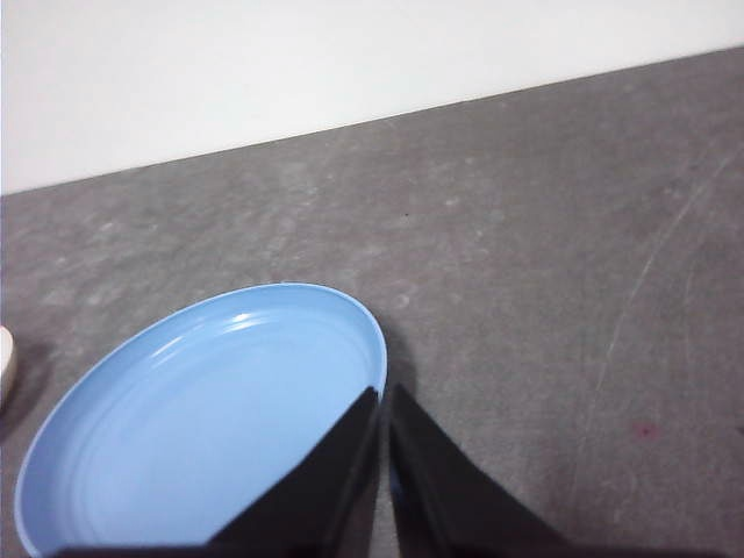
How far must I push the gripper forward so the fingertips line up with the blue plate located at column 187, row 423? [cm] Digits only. 14.9
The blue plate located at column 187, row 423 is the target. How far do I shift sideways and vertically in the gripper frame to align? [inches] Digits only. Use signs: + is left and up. 4.4, -4.6
